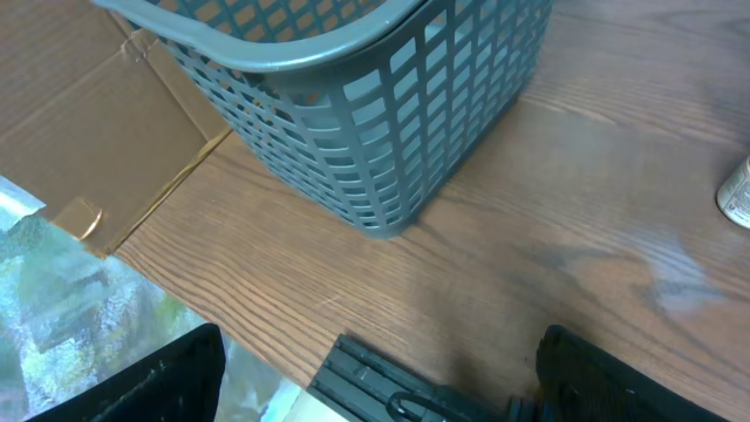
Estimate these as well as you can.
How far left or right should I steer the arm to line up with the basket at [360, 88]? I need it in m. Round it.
Probably 0.01 m left.
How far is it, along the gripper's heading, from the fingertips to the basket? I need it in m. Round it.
Close to 0.17 m.
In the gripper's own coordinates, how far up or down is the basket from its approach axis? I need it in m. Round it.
0.04 m up in the wrist view.
